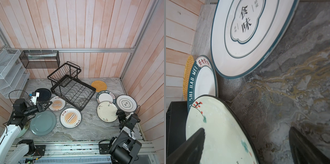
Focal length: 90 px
> For this image, is the camera closer to the spot at (183, 27) or not, when compared with the cream plate at (221, 134)? (Y/N)
N
> Which has the larger distance to the camera, the spot at (313, 67) or the spot at (251, 70)? Reply in plain English.
Comparing the spot at (251, 70) and the spot at (313, 67), the more distant object is the spot at (251, 70).
> Is distance camera to the spot at (329, 19) smaller than 2 inches? (Y/N)
N
> Looking at this photo, what's the depth of the spot at (296, 33) (inches)? Reply in plain English.
Judging by eye, the spot at (296, 33) is 4.0 inches from the camera.
> what depth is the spot at (292, 125) at
Report lengths in inches. Reply in plain English.
Along the camera's viewing axis, the spot at (292, 125) is 3.9 inches out.
> Say the depth of the spot at (289, 62). Report lengths in inches. Reply in plain English.
Measured from the camera, the spot at (289, 62) is 4.1 inches away.
